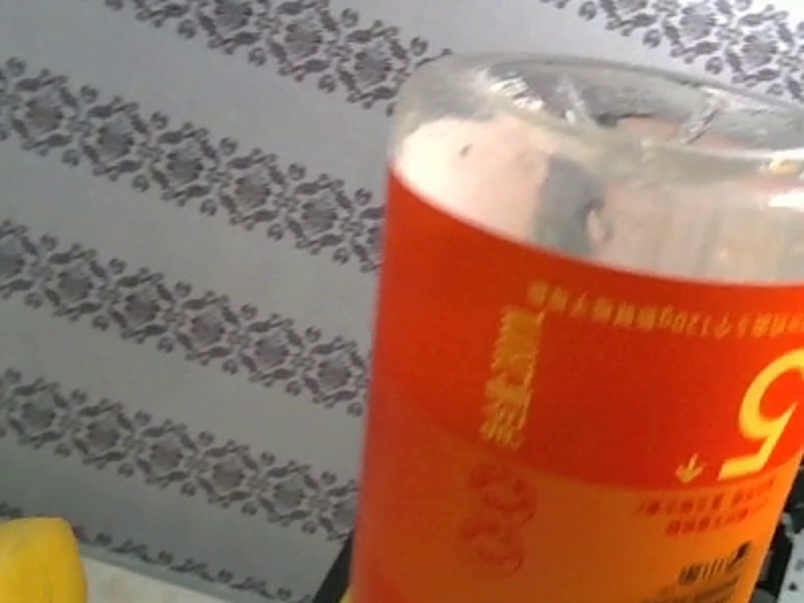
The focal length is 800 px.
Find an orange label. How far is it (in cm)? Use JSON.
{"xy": [590, 429], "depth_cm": 7.8}
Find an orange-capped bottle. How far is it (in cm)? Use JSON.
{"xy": [630, 251], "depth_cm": 7.1}
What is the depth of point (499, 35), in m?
0.654
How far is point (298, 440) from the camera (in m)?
0.742
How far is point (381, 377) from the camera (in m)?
0.094
